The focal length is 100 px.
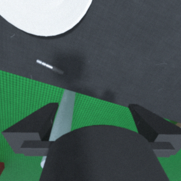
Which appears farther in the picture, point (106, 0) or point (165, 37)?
point (165, 37)

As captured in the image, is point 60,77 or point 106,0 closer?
point 106,0

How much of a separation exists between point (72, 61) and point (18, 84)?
1.35 m

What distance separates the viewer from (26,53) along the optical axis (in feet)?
0.58

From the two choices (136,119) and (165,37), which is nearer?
(136,119)

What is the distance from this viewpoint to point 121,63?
198mm

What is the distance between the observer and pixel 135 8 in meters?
0.15

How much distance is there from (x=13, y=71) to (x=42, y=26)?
4.28 inches

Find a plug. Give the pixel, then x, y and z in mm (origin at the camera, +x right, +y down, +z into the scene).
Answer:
(52, 67), at (-72, -43, 185)

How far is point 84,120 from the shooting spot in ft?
5.30

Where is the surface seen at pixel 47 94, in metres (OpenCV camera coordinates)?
(-0.578, 0.047, 1.321)

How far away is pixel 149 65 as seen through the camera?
203 mm

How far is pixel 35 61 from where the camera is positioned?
18.5cm

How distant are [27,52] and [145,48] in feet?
0.70

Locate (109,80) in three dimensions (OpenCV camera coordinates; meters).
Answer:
(0.040, -0.022, 0.214)

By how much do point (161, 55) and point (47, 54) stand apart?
21.3 centimetres

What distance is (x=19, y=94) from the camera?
4.273 ft

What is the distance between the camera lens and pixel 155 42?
181 mm
